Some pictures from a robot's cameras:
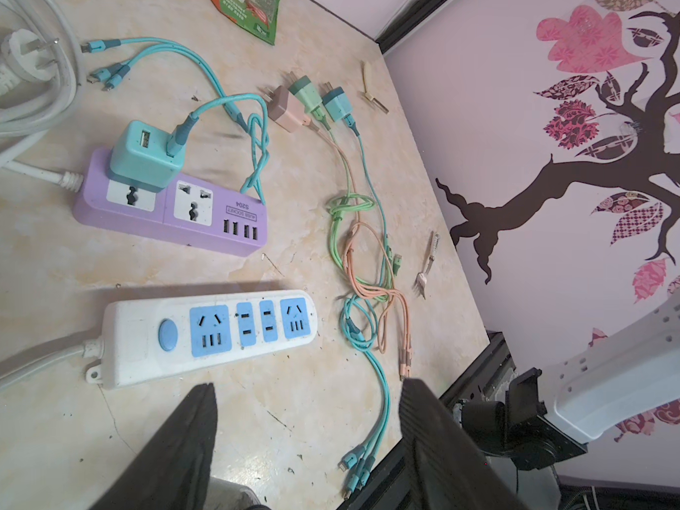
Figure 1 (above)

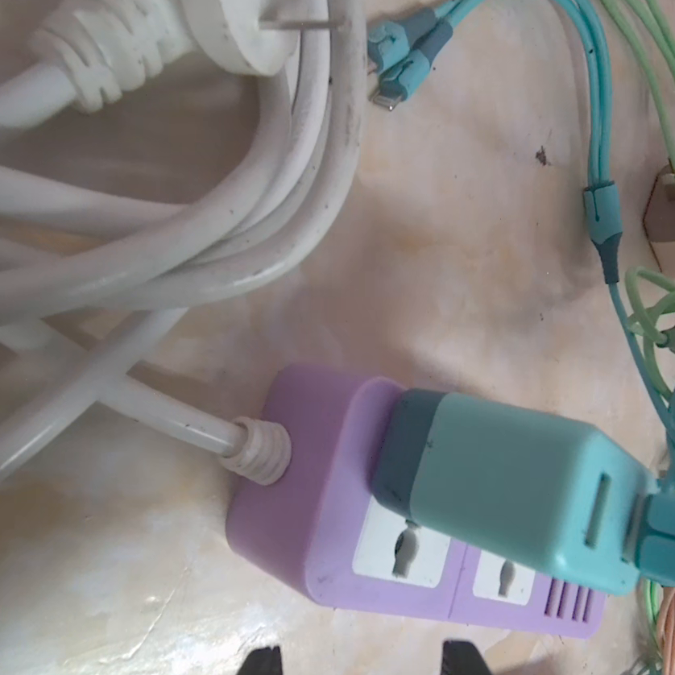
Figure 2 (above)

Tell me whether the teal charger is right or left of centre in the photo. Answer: right
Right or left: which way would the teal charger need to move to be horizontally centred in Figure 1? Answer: right
